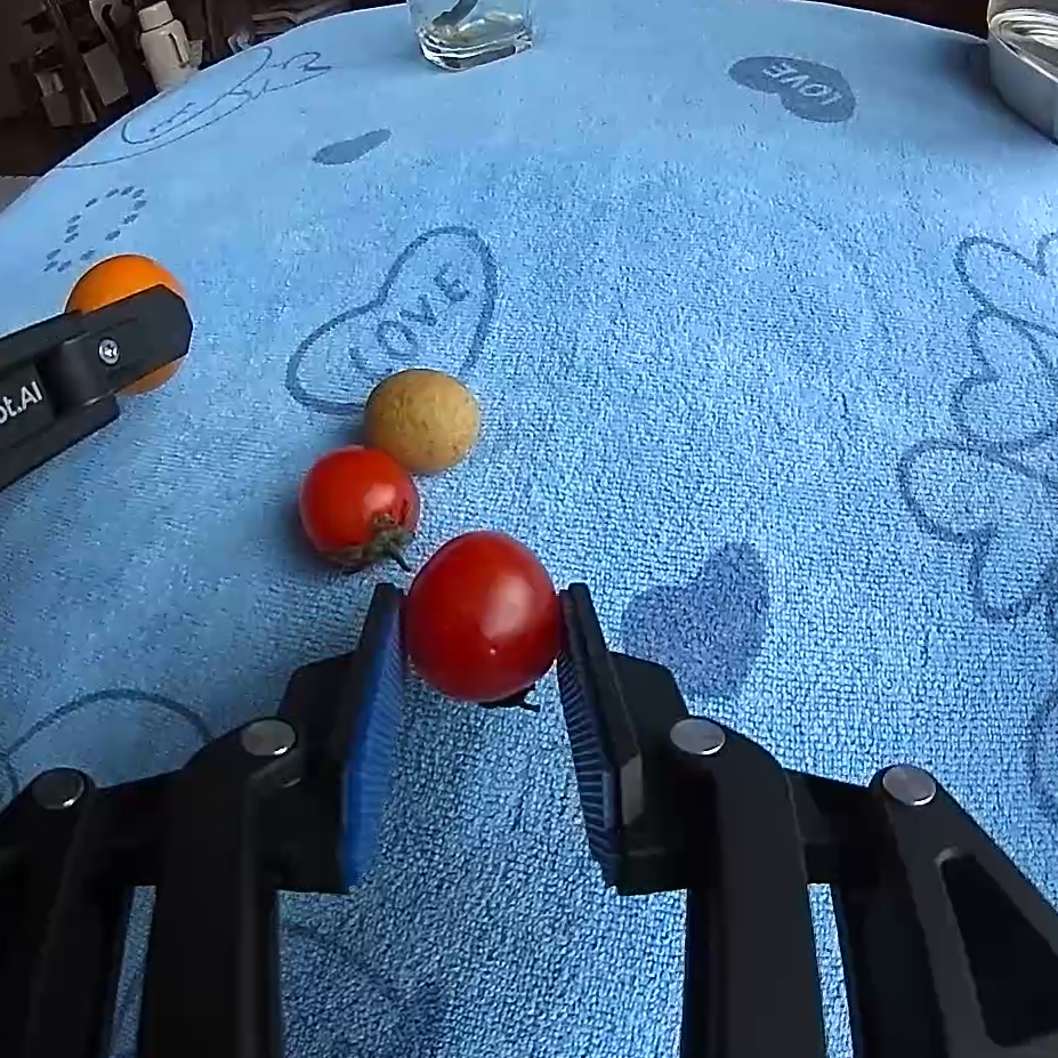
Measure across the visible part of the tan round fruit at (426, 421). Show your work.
Actual span ≈ 2.7 cm
Endpoints: (374, 389), (470, 448)
Span in pixels = √((470 − 374)² + (448 − 389)²) = 113 px
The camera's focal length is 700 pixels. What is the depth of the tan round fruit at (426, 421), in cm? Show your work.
Distance = focal length × actual span ÷ span in pixels = 700 × 2.7 ÷ 113 = 16.7 cm
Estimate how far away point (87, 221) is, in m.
0.296
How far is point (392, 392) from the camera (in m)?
0.168
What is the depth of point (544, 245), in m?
0.225
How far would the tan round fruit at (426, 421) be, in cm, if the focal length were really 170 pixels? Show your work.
Distance = focal length × actual span ÷ span in pixels = 170 × 2.7 ÷ 113 = 4.1 cm
